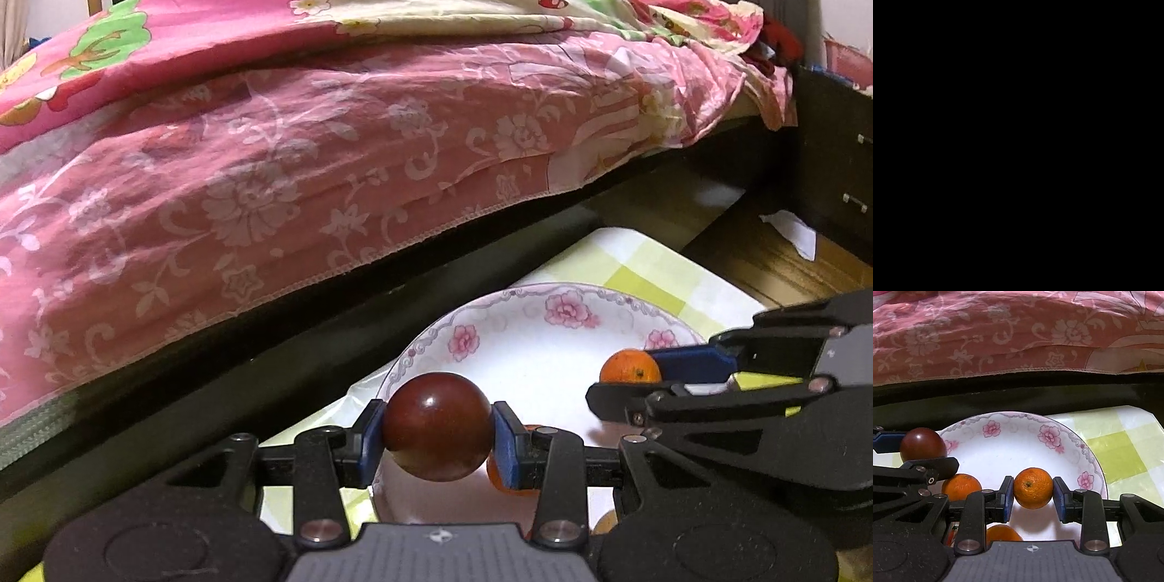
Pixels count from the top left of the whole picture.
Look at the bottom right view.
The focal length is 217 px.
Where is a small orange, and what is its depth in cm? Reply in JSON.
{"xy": [1033, 487], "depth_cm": 13.3}
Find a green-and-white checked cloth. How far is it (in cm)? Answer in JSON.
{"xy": [1120, 457], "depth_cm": 21.1}
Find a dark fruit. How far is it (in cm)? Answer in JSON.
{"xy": [923, 444], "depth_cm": 15.6}
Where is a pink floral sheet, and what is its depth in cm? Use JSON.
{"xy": [1003, 340], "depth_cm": 21.6}
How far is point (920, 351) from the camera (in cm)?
21.2
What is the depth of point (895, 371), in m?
0.219
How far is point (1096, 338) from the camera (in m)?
0.215
